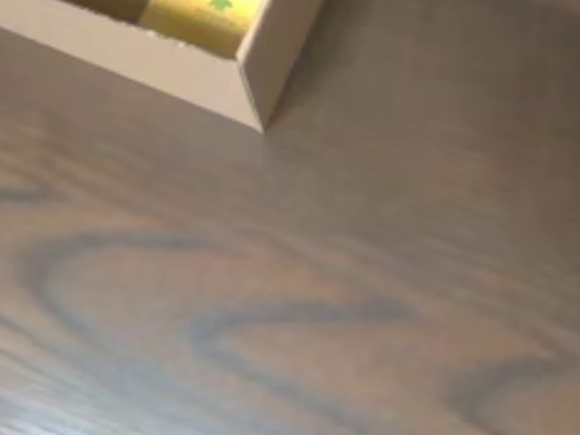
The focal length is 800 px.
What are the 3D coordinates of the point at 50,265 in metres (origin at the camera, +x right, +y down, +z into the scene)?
(-0.130, 0.026, 0.429)

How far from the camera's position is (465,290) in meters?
0.414

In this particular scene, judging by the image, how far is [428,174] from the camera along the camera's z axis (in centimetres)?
42.6

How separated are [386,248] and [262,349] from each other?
8.3 centimetres

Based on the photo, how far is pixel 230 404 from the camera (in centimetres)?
41.0

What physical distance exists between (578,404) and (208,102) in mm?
244

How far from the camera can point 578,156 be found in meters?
0.423

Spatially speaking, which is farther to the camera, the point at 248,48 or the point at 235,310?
the point at 235,310

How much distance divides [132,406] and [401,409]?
13.8cm

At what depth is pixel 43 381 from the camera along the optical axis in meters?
0.418

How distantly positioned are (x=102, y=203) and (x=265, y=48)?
0.132m

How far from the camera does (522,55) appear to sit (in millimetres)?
435

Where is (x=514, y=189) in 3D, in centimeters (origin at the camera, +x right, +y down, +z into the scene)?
(11.7, -1.5, 42.2)

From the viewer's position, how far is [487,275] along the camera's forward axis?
16.33 inches

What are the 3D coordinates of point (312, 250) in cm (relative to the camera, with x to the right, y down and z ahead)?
(1.1, 1.8, 42.3)

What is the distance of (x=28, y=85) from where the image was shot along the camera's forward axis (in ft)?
1.474

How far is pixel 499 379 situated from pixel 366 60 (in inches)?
7.16

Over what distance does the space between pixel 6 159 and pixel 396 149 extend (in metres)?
0.215

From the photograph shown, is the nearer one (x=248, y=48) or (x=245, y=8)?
(x=248, y=48)

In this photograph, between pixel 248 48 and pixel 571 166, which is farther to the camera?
pixel 571 166

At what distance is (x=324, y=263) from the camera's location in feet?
1.381
